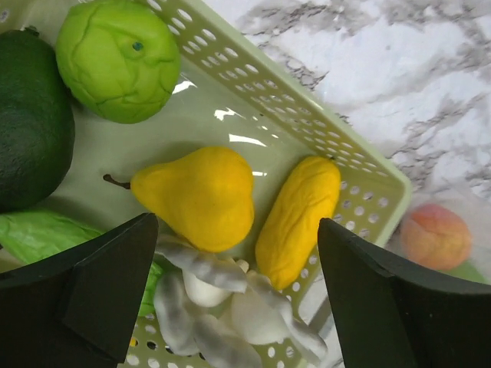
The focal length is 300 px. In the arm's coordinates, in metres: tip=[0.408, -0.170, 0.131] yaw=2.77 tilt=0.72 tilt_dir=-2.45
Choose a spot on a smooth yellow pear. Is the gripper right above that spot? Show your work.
Smooth yellow pear: pixel (200, 193)
Spot straight below the gripper: (208, 200)
Gap right in the image ~ -0.004 m
Gap up in the image ~ 0.004 m
Image right, in the arm's axes = (cos(yaw), sin(yaw)) = (cos(2.77), sin(2.77)) = (-0.932, 0.363)
Image up, in the arm's axes = (-sin(yaw), cos(yaw)) = (-0.363, -0.932)
Move = gap right * image right + gap up * image up = -0.004 * (-0.932, 0.363) + 0.004 * (-0.363, -0.932) = (0.002, -0.005) m
Goal = tip + move = (0.408, -0.170) + (0.002, -0.005) = (0.410, -0.175) m
Length of the move = sqrt(0.002**2 + (-0.005)**2) = 0.005 m
Lined up (within 0.02 m)? 0.005 < 0.02, so yes
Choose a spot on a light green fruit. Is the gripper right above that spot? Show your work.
Light green fruit: pixel (118, 59)
Spot straight below the gripper: (208, 200)
Gap right in the image ~ -0.045 m
Gap up in the image ~ 0.080 m
Image right, in the arm's axes = (cos(yaw), sin(yaw)) = (cos(2.77), sin(2.77)) = (-0.932, 0.363)
Image up, in the arm's axes = (-sin(yaw), cos(yaw)) = (-0.363, -0.932)
Move = gap right * image right + gap up * image up = -0.045 * (-0.932, 0.363) + 0.080 * (-0.363, -0.932) = (0.013, -0.091) m
Goal = tip + move = (0.408, -0.170) + (0.013, -0.091) = (0.421, -0.261) m
Length of the move = sqrt(0.013**2 + (-0.091)**2) = 0.092 m
Lined up (within 0.02 m)? 0.092 >= 0.02, so no
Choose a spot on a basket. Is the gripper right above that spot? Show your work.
Basket: pixel (234, 100)
Spot straight below the gripper: (208, 200)
Gap right in the image ~ 0.040 m
Gap up in the image ~ 0.063 m
Image right, in the arm's axes = (cos(yaw), sin(yaw)) = (cos(2.77), sin(2.77)) = (-0.932, 0.363)
Image up, in the arm's axes = (-sin(yaw), cos(yaw)) = (-0.363, -0.932)
Move = gap right * image right + gap up * image up = 0.040 * (-0.932, 0.363) + 0.063 * (-0.363, -0.932) = (-0.060, -0.044) m
Goal = tip + move = (0.408, -0.170) + (-0.060, -0.044) = (0.348, -0.214) m
Length of the move = sqrt((-0.060)**2 + (-0.044)**2) = 0.074 m
Lined up (within 0.02 m)? 0.074 >= 0.02, so no
